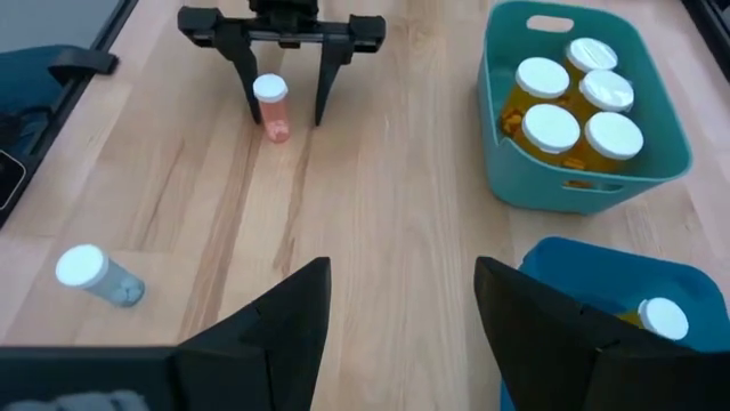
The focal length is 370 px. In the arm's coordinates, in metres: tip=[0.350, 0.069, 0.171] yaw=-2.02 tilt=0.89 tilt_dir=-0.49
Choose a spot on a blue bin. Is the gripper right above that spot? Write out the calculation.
Blue bin: at (593, 284)
Where the gripper would land: (369, 358)
Gap right in the image ≈ 0.175 m
Gap up in the image ≈ 0.053 m
Image right, in the arm's axes = (cos(yaw), sin(yaw)) = (cos(-2.02), sin(-2.02)) = (-0.434, -0.901)
Image up, in the arm's axes = (-sin(yaw), cos(yaw)) = (0.901, -0.434)
Move = gap right × image right + gap up × image up = 0.175 × (-0.434, -0.901) + 0.053 × (0.901, -0.434) = (-0.028, -0.181) m
Goal = tip + move = (0.350, 0.069) + (-0.028, -0.181) = (0.322, -0.112) m
Length of the move = √((-0.028)² + (-0.181)²) = 0.183 m
Lined up (within 0.02 m)? 0.183 ≥ 0.02, so no
